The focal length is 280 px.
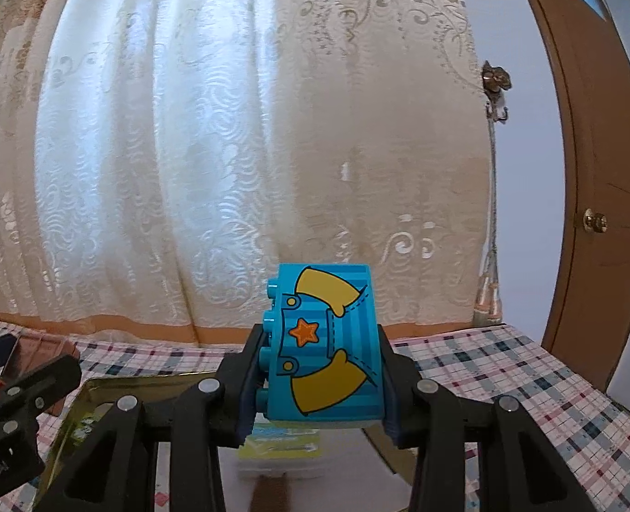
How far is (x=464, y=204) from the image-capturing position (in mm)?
362

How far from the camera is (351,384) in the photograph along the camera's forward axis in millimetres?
86

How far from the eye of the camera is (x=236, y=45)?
0.279 meters

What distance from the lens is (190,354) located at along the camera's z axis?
1.222ft

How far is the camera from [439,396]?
0.069 metres

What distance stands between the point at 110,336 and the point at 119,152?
1.002ft

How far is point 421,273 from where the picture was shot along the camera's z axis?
1.268 feet

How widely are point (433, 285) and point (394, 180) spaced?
16.8cm

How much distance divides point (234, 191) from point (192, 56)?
0.679 ft

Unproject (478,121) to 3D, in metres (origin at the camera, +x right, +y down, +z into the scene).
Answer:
(0.237, -0.197, 0.328)

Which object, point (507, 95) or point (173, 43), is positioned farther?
point (507, 95)

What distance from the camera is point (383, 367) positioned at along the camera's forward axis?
0.293ft

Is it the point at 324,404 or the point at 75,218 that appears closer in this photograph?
the point at 324,404

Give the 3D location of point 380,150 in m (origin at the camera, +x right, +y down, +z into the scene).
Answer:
(0.083, -0.133, 0.333)

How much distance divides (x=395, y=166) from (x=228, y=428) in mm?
343

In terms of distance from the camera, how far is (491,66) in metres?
0.373

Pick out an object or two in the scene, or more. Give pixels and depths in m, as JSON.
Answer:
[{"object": "blue block", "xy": [326, 346], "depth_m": 0.094}]
